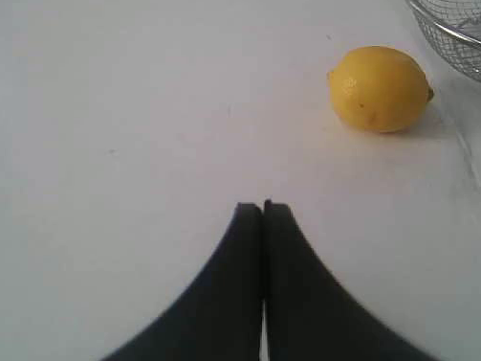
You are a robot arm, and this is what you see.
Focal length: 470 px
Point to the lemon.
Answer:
(380, 88)
